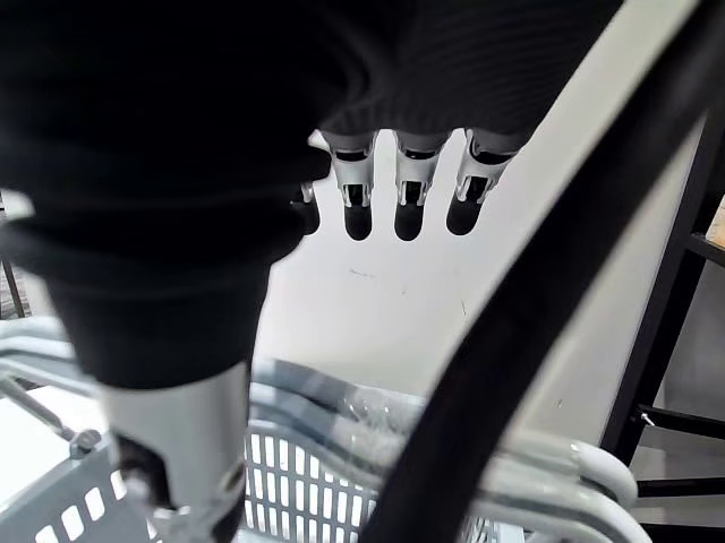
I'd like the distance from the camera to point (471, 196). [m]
About 0.164m
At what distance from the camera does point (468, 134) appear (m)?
About 0.124m
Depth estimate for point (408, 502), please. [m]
About 0.058m
